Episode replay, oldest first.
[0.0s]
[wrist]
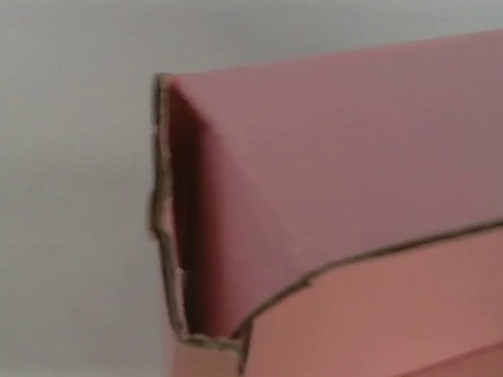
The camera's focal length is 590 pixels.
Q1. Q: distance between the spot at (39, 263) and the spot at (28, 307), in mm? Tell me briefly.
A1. I get 17 millimetres.

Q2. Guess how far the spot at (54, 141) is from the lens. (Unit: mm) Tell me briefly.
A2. 233 millimetres.

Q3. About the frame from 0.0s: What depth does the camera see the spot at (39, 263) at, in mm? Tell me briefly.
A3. Its depth is about 210 millimetres.

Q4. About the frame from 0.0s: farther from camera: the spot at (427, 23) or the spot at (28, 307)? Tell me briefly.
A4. The farther one is the spot at (427, 23).

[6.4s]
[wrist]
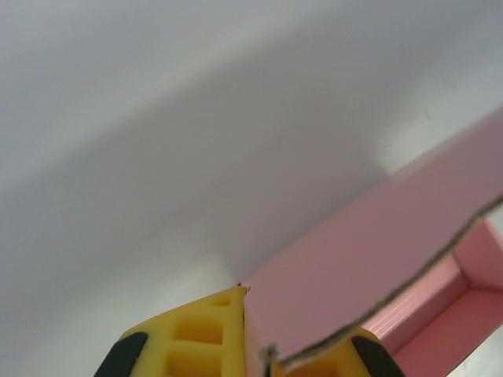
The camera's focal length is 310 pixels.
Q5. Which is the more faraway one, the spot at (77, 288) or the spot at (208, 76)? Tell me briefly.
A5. The farther one is the spot at (208, 76).

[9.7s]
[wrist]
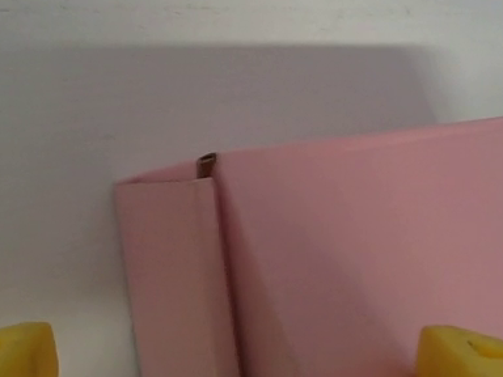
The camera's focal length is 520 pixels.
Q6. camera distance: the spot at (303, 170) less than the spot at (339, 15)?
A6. yes

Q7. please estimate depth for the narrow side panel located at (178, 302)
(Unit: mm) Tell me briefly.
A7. 103 millimetres from the camera.

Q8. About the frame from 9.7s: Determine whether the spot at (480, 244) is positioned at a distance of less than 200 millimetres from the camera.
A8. yes

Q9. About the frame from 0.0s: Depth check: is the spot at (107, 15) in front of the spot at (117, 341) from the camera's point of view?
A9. no

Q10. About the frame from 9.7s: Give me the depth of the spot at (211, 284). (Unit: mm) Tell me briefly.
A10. Roughly 90 millimetres.

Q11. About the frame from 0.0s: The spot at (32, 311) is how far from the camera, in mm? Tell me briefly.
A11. It's 202 millimetres away.

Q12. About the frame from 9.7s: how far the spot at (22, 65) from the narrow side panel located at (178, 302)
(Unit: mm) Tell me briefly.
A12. Best guess: 63 millimetres.

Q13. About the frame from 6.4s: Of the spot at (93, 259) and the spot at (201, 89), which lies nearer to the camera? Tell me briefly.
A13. That's the spot at (93, 259).

